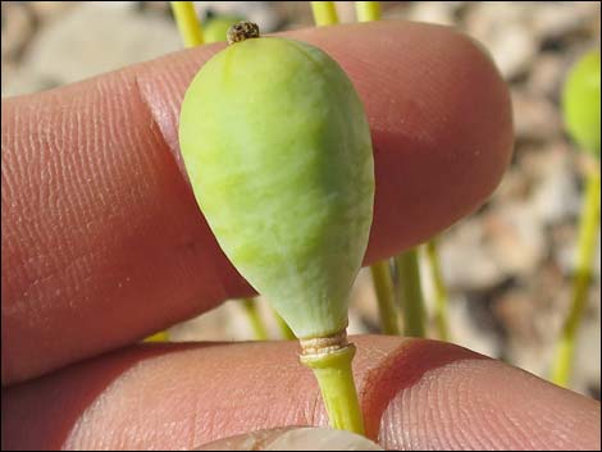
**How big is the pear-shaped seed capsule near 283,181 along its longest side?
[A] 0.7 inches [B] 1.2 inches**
[B]

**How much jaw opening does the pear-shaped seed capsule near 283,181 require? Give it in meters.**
0.013 meters

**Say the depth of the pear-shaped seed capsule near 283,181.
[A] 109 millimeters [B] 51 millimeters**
[A]

